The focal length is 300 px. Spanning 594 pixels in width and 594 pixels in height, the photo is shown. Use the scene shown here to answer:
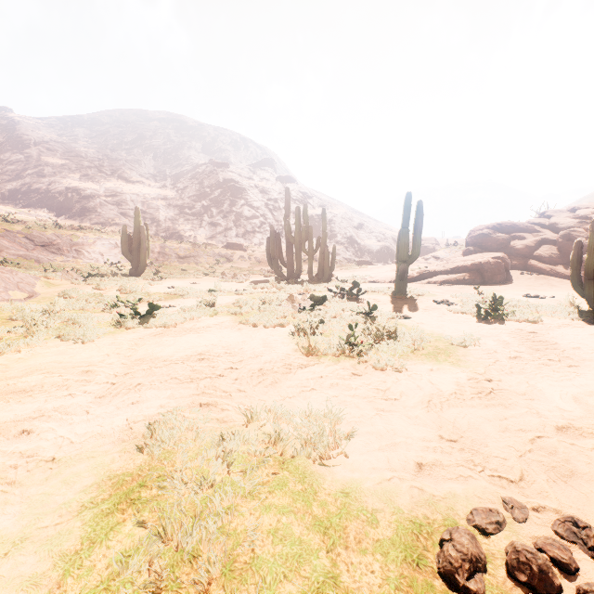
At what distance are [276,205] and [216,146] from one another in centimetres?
3702

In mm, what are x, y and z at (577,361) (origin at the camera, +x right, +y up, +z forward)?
(3910, -898, 4137)

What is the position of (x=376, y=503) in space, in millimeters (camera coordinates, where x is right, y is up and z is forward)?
(464, -1207, 1735)

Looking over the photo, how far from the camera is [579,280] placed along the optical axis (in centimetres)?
720

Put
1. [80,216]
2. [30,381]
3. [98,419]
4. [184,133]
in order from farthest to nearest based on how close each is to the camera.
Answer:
1. [184,133]
2. [80,216]
3. [30,381]
4. [98,419]

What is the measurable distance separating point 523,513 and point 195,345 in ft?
14.3

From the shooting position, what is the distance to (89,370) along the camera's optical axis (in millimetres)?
3766

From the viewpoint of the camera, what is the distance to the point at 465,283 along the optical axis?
565 inches

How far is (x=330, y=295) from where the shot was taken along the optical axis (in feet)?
31.8

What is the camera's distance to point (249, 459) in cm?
211

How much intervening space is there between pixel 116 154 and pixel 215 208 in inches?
1372

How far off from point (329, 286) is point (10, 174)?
6672cm

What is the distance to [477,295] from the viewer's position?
33.8 ft

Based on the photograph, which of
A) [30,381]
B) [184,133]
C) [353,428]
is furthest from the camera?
[184,133]

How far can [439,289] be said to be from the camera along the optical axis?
12.8 m

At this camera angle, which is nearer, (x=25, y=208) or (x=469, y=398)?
(x=469, y=398)

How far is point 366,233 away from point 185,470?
176ft

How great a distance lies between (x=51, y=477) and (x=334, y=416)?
2.02 metres

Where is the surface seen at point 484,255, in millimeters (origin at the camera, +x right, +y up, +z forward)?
(9804, 2165, 15570)

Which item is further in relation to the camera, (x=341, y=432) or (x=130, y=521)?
(x=341, y=432)

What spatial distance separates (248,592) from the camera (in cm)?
127

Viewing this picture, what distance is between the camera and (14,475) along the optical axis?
1.95 meters

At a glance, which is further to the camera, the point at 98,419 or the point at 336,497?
the point at 98,419
